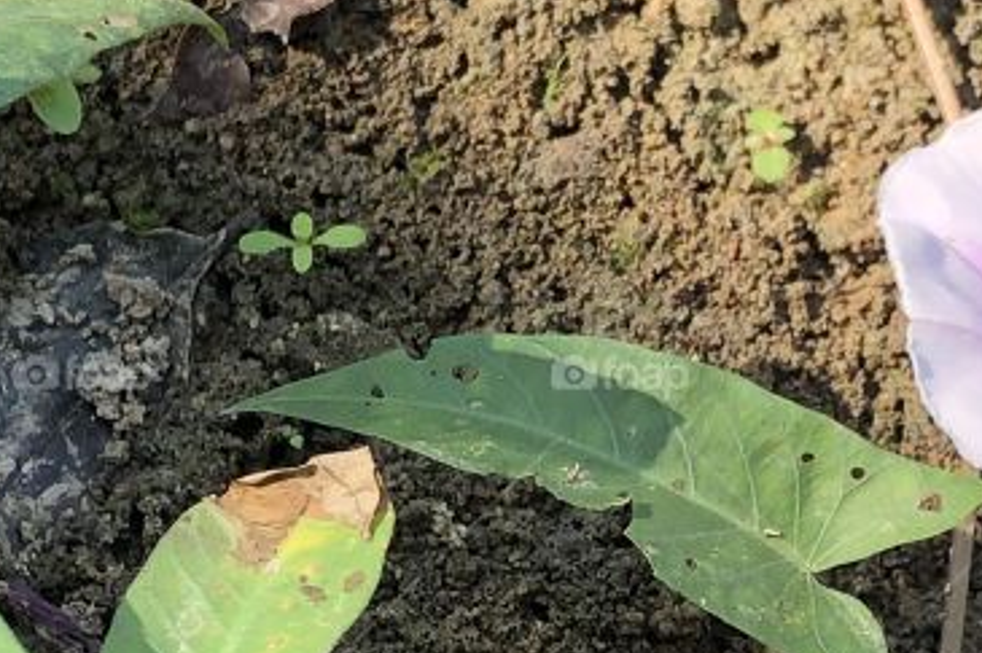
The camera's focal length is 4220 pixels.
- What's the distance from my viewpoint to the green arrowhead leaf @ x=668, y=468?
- 490 mm.
